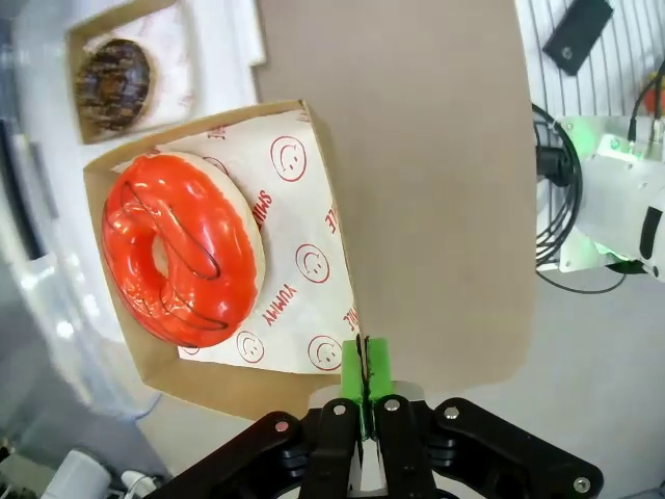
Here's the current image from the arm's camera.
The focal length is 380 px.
depth from camera for the surface at (91, 190)
[cm] Round it. Answer: 17 centimetres.
How far is the surface at (381, 319) from me, looking through this camera? [cm] Round it. Answer: 41 centimetres.
Along the viewing direction, how far away is the surface at (125, 435)? [cm] Round it. Answer: 191 centimetres.
From the surface at (398, 94), how far is the surface at (223, 82)? [cm] Round it. Answer: 16 centimetres.
please estimate depth for the surface at (398, 94)
[cm] Round it. Answer: 32 centimetres.
What's the z-distance of the surface at (396, 102) from the camera? [cm] Round it. Answer: 32 centimetres.
